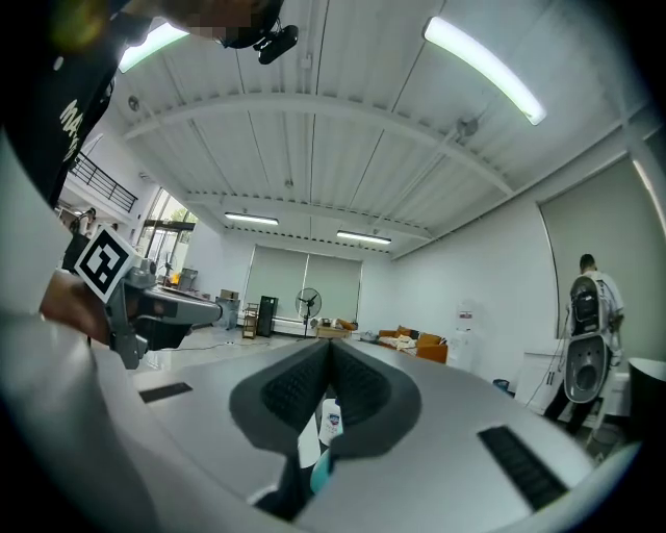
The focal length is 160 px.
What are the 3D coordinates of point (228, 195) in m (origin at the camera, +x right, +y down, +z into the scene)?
(-2.121, -1.359, 2.635)

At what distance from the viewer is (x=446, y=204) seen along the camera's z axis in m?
2.21

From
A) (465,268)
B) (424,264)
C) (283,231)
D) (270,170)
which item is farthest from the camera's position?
(283,231)

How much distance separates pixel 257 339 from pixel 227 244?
3072 mm

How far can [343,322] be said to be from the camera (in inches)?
160.67

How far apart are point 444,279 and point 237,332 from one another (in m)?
4.85

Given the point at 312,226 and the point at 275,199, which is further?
the point at 312,226

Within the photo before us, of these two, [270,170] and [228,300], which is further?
[228,300]

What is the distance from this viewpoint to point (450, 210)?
7.661 ft

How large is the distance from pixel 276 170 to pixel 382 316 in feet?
14.64

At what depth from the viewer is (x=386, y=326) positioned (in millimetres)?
4371

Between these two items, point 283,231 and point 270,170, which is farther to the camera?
point 283,231

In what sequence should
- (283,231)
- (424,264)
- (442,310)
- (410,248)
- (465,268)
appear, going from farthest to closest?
(283,231), (410,248), (424,264), (442,310), (465,268)

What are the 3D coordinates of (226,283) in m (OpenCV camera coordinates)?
(-3.196, 0.607, 4.071)

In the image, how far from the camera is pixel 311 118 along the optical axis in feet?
4.08

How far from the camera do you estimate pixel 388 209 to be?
261.5cm

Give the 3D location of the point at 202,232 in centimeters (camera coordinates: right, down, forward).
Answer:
(-439.5, -101.4, 425.2)

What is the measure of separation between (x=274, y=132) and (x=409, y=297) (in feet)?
13.94

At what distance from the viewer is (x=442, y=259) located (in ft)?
9.38

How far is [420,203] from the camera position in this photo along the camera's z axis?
2.35 metres

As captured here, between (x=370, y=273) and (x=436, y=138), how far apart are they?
3.98 meters

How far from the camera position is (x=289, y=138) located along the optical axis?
150.7 cm

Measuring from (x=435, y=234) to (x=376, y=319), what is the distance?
284.6 cm
